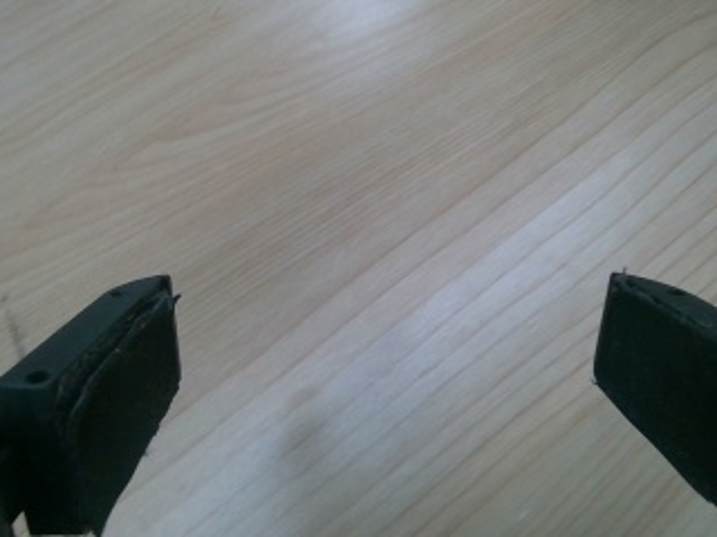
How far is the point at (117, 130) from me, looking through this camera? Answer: ~20.6cm
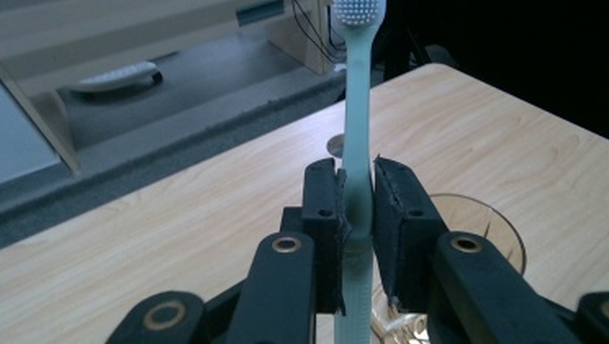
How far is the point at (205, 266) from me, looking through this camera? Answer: ~33.5cm
